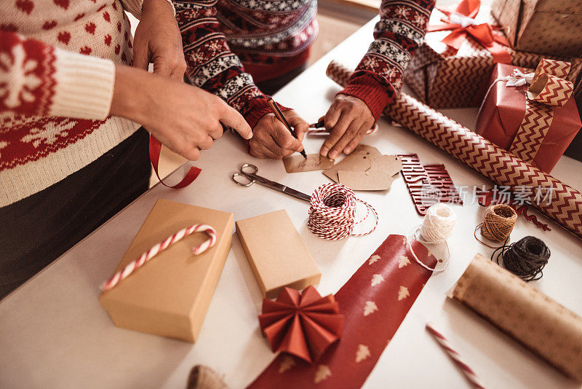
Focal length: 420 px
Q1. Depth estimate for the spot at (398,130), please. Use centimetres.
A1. 78.4 cm

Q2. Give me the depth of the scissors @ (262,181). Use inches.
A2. 25.8 in

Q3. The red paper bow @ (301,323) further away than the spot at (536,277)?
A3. No

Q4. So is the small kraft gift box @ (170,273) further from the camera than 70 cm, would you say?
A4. No

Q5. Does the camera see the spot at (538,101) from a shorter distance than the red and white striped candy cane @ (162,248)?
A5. No

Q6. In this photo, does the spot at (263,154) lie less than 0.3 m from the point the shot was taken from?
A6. No

